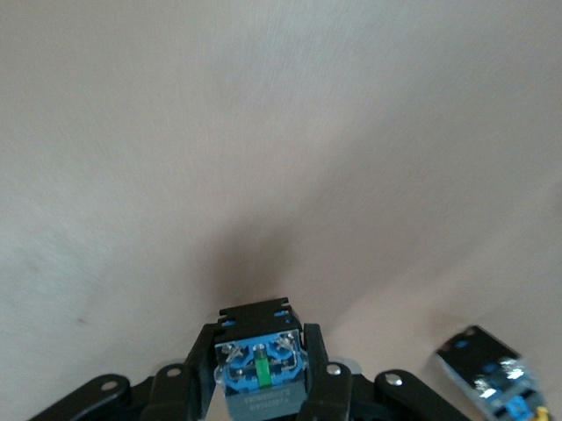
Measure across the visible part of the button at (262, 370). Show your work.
Actual size ~ 1.6 cm
Endpoints: (258, 346), (266, 386)
Size in pixels = sqrt((266 - 258)**2 + (386 - 346)**2) = 41 px
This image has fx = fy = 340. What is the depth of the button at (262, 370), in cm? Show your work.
Distance from the camera = focal length * actual size / size in pixels = 340 * 1.6 / 41 = 13.3 cm
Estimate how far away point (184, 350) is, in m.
0.17
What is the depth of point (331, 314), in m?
0.18
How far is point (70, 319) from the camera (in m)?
0.16
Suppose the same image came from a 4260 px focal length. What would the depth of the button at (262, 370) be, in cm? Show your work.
Distance from the camera = focal length * actual size / size in pixels = 4260 * 1.6 / 41 = 166.2 cm
